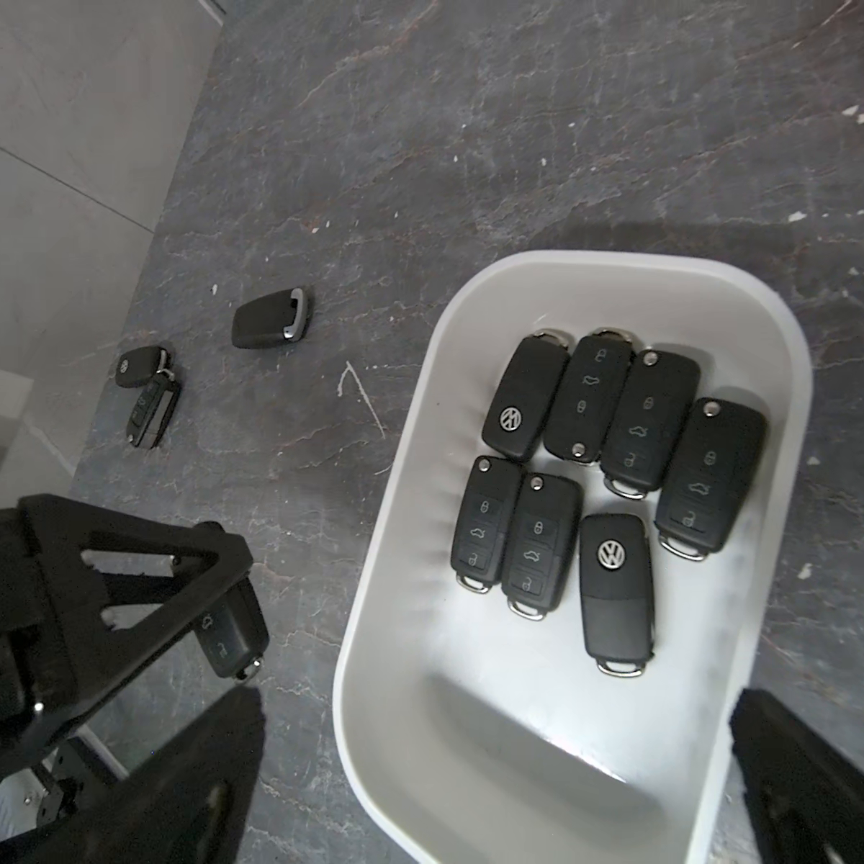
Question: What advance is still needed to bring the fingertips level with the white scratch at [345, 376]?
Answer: For the fingertips to be even with the white scratch at [345, 376], the arm must advance 10.8 in.

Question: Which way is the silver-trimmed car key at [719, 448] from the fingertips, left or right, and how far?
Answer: The side offset from the fingertips to the silver-trimmed car key at [719, 448] works out to 3.7 in to the right.

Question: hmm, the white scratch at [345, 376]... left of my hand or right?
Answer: To line up with the white scratch at [345, 376], the gripper must shift left.

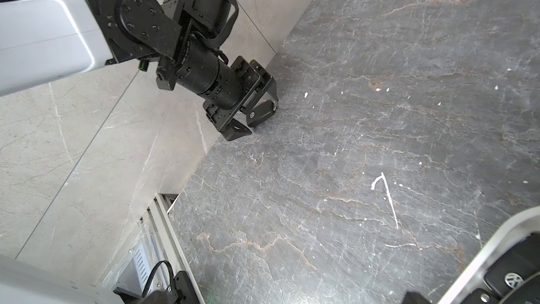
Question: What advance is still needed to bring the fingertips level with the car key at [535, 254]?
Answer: For the fingertips to be even with the car key at [535, 254], the arm must advance 3.7 in.

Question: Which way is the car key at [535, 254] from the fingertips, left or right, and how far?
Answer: The side offset from the fingertips to the car key at [535, 254] works out to 8.5 in to the right.

